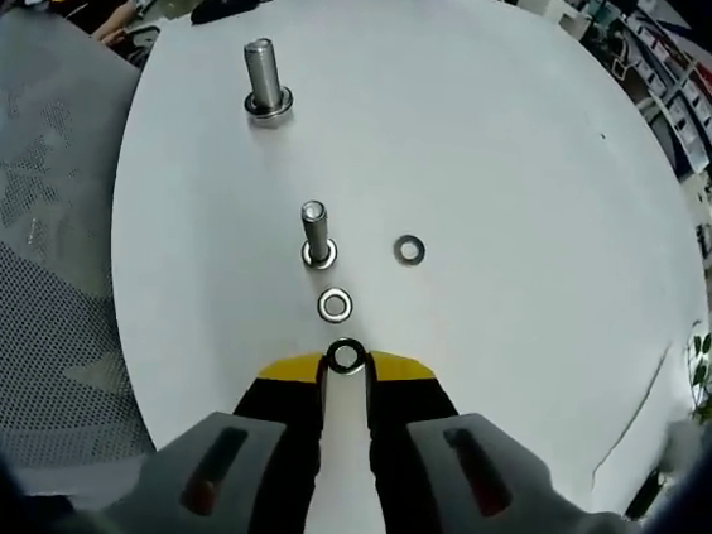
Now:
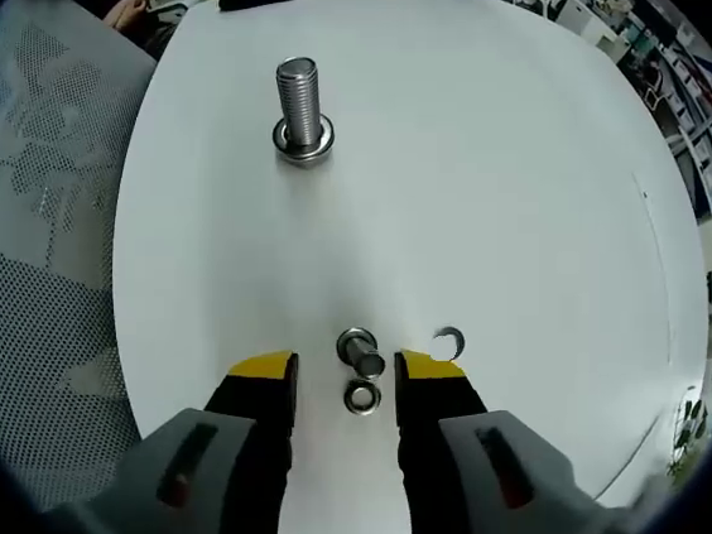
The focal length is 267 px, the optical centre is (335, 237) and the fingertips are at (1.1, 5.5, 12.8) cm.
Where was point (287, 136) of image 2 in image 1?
[255, 102]
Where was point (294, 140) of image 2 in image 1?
[261, 103]
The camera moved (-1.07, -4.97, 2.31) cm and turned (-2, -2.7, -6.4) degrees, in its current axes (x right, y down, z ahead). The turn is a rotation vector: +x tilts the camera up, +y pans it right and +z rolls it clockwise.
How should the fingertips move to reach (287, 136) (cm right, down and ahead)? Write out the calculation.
Match in image 1: (255, 102)
Lens distortion: too large to triangulate
Depth by eye ≈ 14.9 cm
Right of the camera ≈ -2.9 cm
Down from the camera ≈ -5.9 cm
From the fingertips = (right, down, depth) - fingertips = (-2.9, -5.9, 14.9) - (1.1, 5.5, 12.8) = (-4.0, -11.4, 2.1) cm
If I closed now, would that point be between the fingertips? no
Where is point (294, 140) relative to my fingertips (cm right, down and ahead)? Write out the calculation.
Match in image 1: (261, 103)
Lens distortion: too large to triangulate
Depth by eye ≈ 14.5 cm
Right of the camera ≈ -2.4 cm
Down from the camera ≈ -5.5 cm
From the fingertips = (right, down, depth) - fingertips = (-2.4, -5.5, 14.5) - (1.1, 5.5, 12.8) = (-3.5, -11.0, 1.7) cm
If I closed now, would that point be between the fingertips? no
